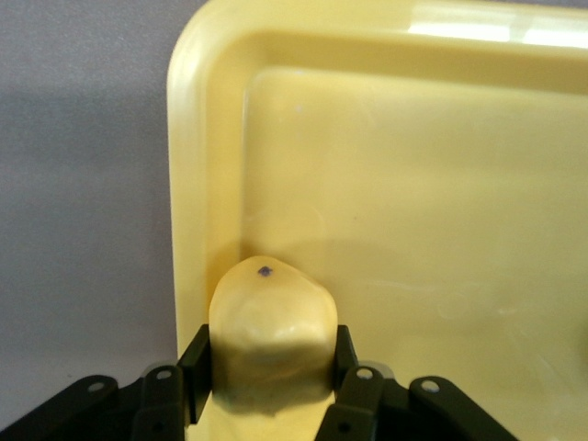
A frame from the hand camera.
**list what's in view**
A yellow tray, a rounded yellow object with a dark spot, black gripper fingers and a grey surface.

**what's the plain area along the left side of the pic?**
a grey surface

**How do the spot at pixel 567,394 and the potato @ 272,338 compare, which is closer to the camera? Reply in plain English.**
The potato @ 272,338.

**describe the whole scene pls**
Two black gripper fingers are on either side of a smooth, rounded yellow object with a small dark spot near its top. It's at the left part of a shiny yellow tray with a raised rim, which sits on a plain grey surface. Light reflects off the tray's rim at the top right.

